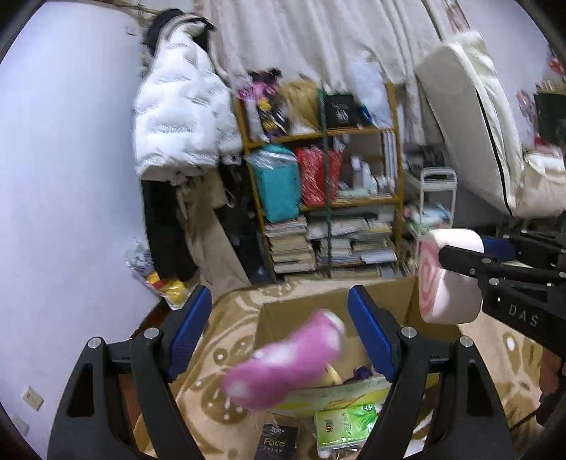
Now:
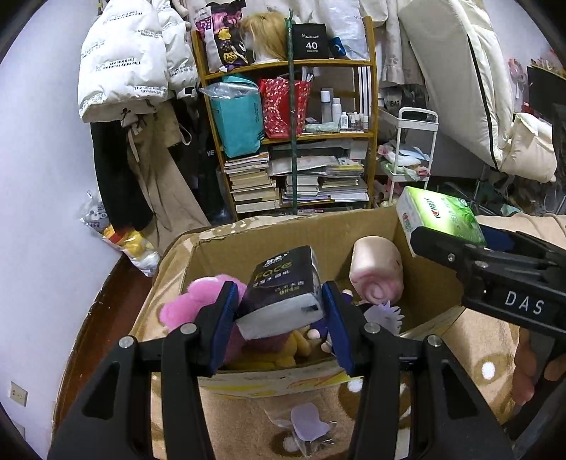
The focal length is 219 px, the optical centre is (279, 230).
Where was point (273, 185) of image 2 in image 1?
[310, 248]
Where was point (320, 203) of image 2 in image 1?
[352, 265]
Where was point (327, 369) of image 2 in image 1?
[355, 391]
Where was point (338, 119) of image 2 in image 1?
[368, 184]
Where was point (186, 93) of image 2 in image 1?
[233, 160]
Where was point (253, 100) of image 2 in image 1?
[292, 170]
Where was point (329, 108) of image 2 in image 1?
[359, 174]
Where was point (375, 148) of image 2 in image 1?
[401, 211]
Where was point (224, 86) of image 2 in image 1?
[266, 155]
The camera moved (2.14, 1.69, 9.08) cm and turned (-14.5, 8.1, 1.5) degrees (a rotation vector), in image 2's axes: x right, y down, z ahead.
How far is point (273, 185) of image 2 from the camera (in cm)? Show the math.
Same point in image 1: (310, 248)
Lens distortion: small
Without the rotation = (310, 248) rotated by (14.5, -8.1, -1.5) degrees = (279, 192)
Parallax in y = 192 − 185 = 7 px, too small to triangulate
Estimated depth ≈ 95.6 cm
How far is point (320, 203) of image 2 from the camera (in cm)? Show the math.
Same point in image 1: (352, 265)
Lens distortion: small
Without the rotation = (352, 265) rotated by (14.5, -8.1, -1.5) degrees = (319, 207)
Parallax in y = 207 − 203 = 4 px, too small to triangulate
Estimated depth ≈ 101.8 cm
